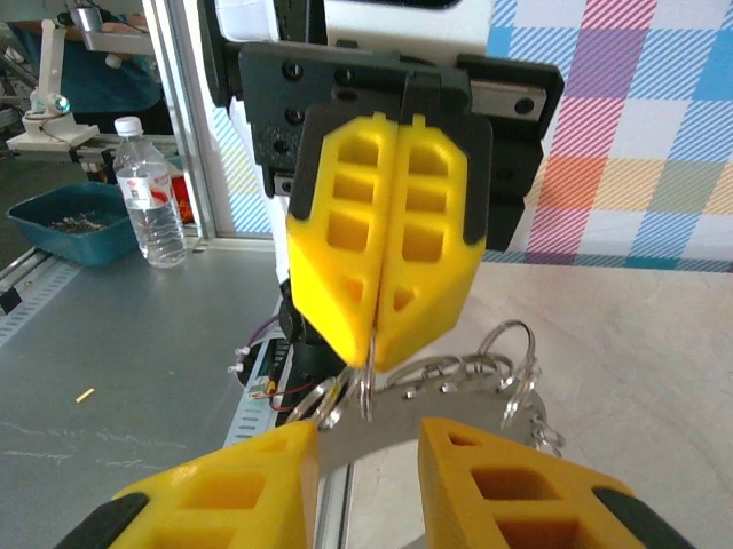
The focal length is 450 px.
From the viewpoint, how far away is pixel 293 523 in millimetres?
68

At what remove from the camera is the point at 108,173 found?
1.131 m

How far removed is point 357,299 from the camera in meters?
0.105

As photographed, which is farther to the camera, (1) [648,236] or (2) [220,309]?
(1) [648,236]

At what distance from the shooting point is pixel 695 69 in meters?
0.604

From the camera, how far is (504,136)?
15.4 centimetres

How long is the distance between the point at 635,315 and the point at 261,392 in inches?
20.40

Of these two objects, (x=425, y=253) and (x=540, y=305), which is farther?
(x=540, y=305)

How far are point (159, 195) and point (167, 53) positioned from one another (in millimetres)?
200

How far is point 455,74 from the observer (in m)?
0.133

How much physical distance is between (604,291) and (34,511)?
2.425ft

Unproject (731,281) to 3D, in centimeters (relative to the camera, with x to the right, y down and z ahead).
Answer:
(57.6, 0.9, 69.4)

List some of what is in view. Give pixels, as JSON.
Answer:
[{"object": "keyring", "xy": [481, 371]}]

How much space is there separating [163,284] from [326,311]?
64.6 cm

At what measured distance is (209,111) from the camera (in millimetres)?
692

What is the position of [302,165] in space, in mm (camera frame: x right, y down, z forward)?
(-15, -29, 117)

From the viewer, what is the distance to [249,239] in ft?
2.614

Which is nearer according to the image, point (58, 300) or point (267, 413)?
point (267, 413)
